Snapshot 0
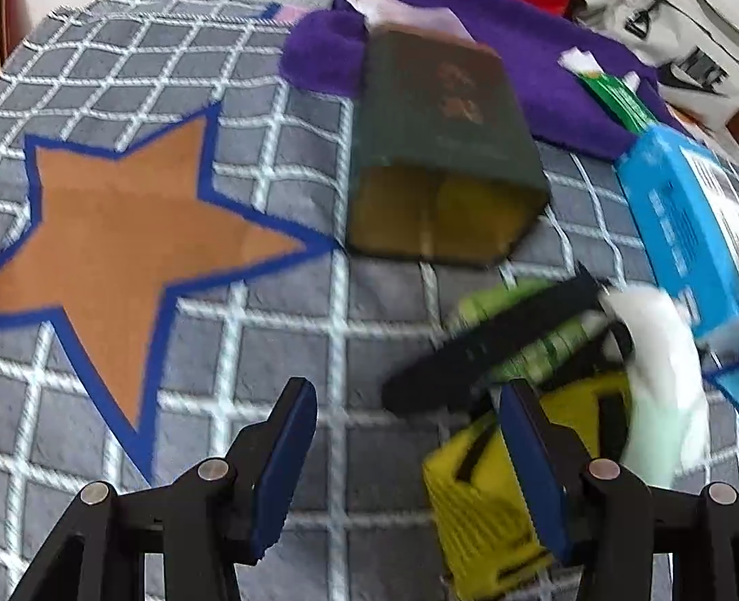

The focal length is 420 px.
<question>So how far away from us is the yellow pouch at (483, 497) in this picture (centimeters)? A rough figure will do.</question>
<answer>12 cm.</answer>
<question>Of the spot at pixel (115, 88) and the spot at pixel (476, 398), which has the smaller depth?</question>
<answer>The spot at pixel (476, 398).</answer>
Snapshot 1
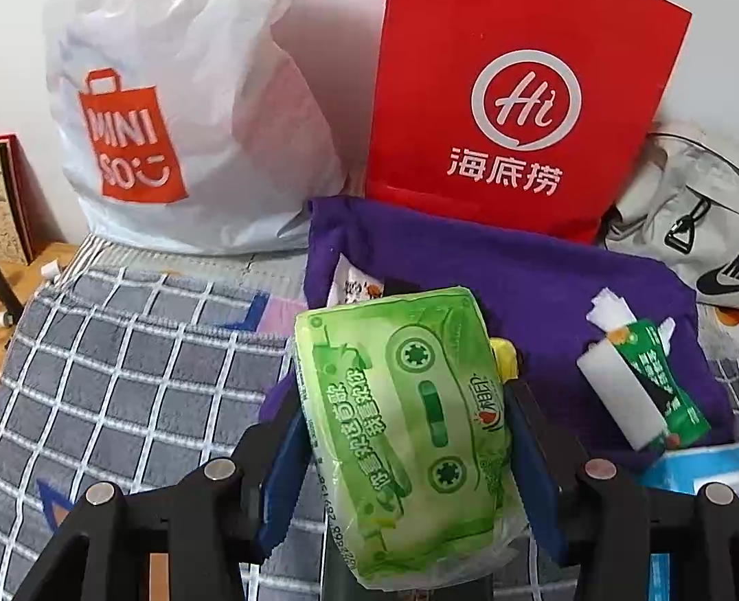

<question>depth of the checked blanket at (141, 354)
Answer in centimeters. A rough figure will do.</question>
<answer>28 cm.</answer>
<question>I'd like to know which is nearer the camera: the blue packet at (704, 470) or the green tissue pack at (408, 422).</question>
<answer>The green tissue pack.</answer>
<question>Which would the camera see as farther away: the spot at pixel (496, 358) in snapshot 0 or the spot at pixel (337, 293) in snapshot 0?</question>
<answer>The spot at pixel (337, 293) in snapshot 0.</answer>
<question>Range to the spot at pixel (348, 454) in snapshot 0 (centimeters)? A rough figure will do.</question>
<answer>15 cm.</answer>
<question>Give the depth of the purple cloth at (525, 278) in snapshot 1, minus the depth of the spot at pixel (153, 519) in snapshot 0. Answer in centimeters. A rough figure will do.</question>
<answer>30 cm.</answer>
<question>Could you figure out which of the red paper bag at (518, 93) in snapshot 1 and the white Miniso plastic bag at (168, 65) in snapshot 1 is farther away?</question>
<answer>The red paper bag.</answer>
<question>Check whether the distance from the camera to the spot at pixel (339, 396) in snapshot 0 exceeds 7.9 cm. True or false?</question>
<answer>True.</answer>
